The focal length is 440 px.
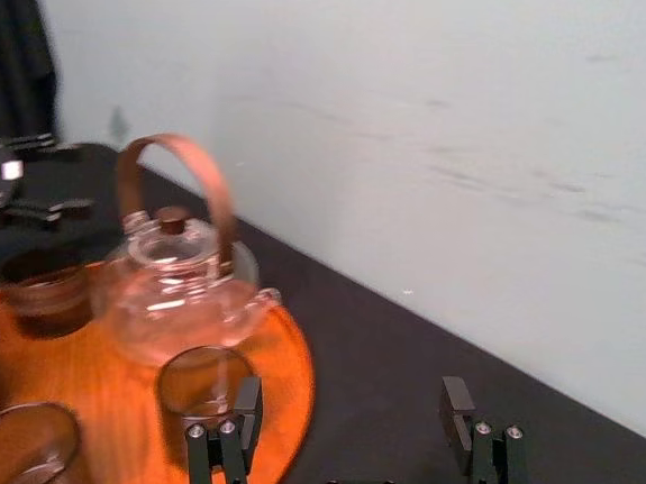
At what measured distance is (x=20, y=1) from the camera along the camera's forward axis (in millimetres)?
857

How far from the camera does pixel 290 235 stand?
59.9cm

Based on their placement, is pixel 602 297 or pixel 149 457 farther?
pixel 602 297

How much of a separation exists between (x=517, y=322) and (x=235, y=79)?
0.443m

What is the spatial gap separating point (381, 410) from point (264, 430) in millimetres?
99

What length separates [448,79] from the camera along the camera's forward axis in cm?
39.1

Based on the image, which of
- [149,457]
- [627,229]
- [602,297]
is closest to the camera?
[149,457]

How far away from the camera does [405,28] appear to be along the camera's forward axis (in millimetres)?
405

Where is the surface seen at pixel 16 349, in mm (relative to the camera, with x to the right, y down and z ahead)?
(-265, 93, 383)

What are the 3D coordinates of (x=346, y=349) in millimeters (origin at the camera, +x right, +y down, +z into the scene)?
(23, 105, 427)

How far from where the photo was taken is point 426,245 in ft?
1.509

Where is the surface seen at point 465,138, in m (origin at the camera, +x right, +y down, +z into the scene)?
(0.128, -0.093, 0.396)

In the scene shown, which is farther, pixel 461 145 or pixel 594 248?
pixel 461 145

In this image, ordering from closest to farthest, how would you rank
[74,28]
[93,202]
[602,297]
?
1. [602,297]
2. [93,202]
3. [74,28]

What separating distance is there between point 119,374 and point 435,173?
336 millimetres

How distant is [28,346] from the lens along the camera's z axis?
38.7 cm

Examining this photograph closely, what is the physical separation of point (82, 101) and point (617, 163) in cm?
93.1

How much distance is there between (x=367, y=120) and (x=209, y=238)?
0.664 ft

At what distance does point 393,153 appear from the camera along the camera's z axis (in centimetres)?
45.2

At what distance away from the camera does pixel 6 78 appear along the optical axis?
2.922 feet

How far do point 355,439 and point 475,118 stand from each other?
0.287 meters

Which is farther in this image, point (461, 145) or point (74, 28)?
point (74, 28)

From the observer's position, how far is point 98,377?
0.364m
